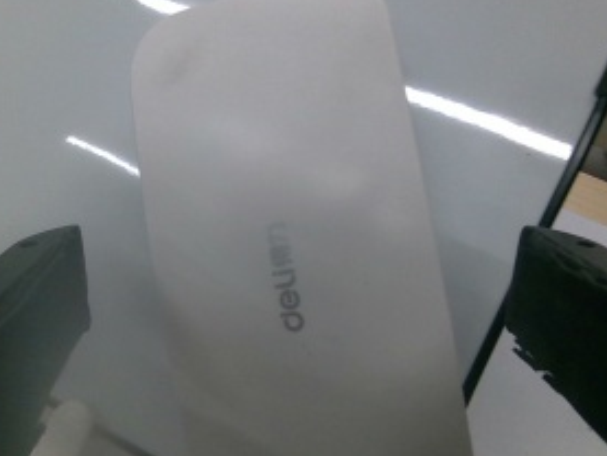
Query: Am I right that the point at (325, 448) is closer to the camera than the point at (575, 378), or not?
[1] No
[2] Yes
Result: 1
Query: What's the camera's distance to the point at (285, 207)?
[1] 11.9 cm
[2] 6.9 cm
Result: 1
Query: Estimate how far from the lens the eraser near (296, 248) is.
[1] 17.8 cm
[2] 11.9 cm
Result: 2
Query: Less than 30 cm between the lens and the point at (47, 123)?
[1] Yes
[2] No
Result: 1
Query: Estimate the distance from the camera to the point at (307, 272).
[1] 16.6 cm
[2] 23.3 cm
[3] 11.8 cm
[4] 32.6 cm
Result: 3
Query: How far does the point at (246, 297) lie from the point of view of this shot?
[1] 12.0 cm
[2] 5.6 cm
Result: 1
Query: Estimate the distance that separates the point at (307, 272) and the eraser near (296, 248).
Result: 0.6 cm
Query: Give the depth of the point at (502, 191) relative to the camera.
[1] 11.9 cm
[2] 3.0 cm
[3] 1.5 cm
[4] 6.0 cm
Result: 1
